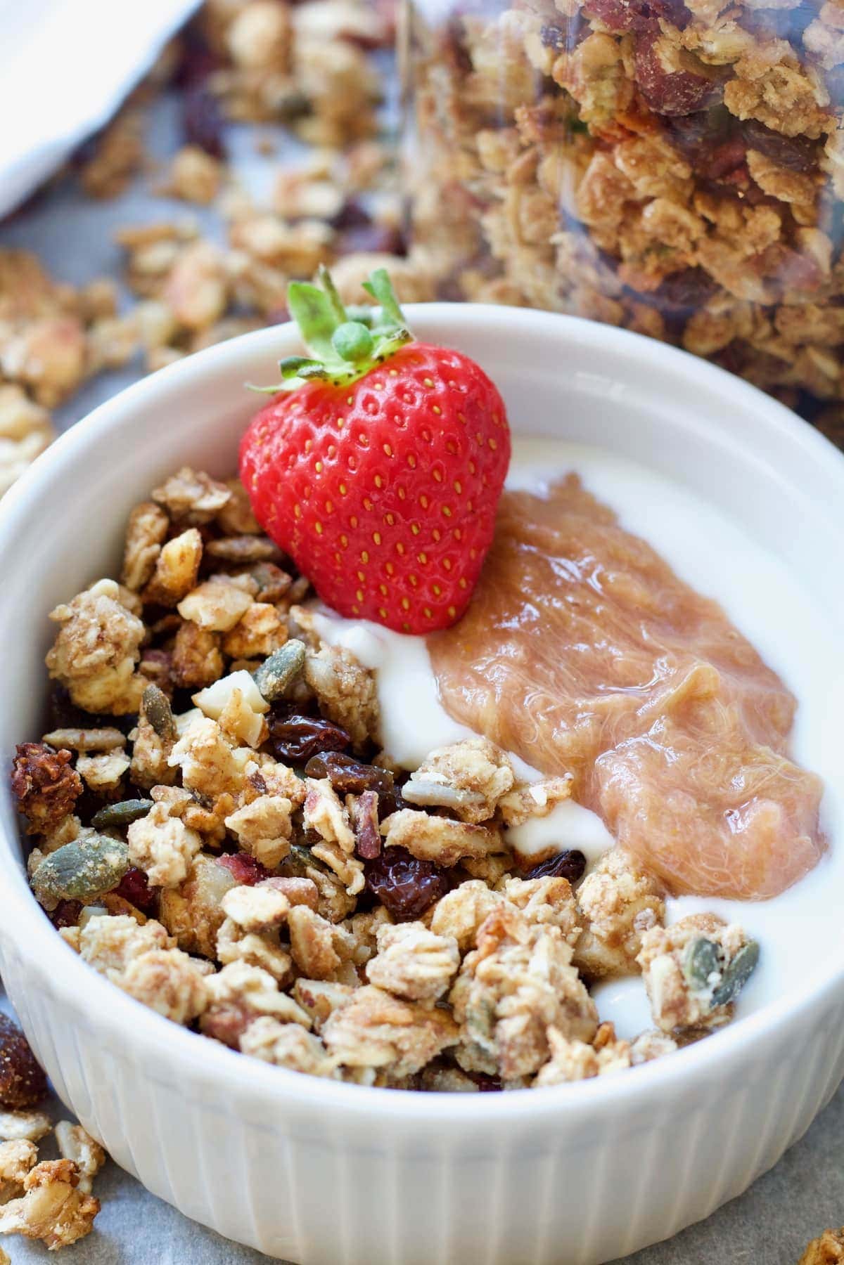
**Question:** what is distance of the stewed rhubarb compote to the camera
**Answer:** 284 millimetres

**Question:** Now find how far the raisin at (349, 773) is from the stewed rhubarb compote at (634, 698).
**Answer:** 38 millimetres

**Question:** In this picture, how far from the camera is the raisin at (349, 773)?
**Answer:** 276 millimetres

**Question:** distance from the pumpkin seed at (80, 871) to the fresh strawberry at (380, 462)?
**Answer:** 63 millimetres

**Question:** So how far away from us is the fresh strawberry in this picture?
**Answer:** 278 millimetres

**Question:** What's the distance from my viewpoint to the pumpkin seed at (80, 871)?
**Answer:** 262 millimetres

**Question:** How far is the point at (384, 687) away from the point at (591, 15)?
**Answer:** 91 millimetres

